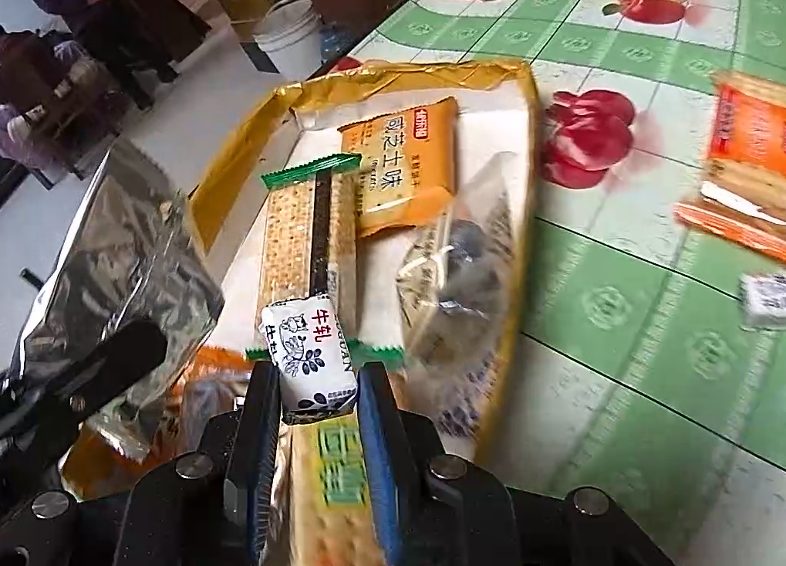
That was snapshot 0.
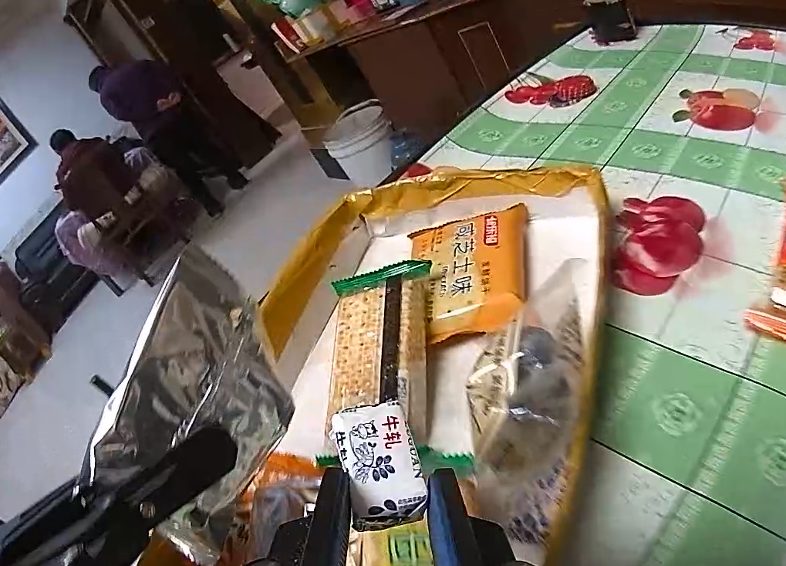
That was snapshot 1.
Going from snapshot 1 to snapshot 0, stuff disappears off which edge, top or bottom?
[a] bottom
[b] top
b
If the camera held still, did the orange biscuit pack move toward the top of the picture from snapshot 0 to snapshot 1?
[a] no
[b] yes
a
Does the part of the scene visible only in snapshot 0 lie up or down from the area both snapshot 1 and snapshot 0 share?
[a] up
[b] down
b
